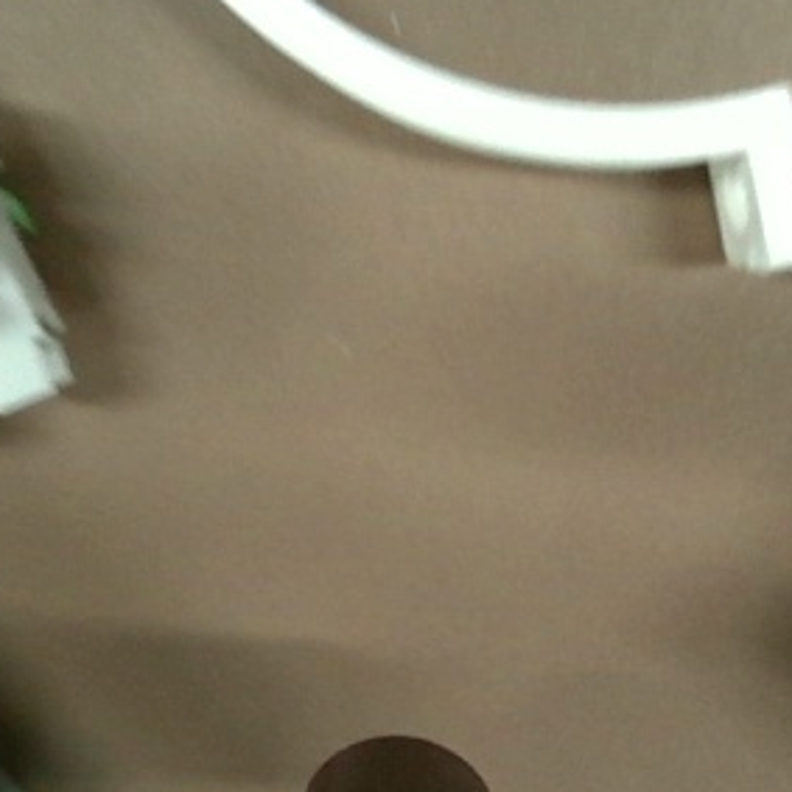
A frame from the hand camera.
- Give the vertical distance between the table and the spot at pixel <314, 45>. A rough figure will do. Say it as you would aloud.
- two centimetres
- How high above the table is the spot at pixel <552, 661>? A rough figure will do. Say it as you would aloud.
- zero centimetres
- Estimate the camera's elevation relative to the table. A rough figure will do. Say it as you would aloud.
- eighteen centimetres
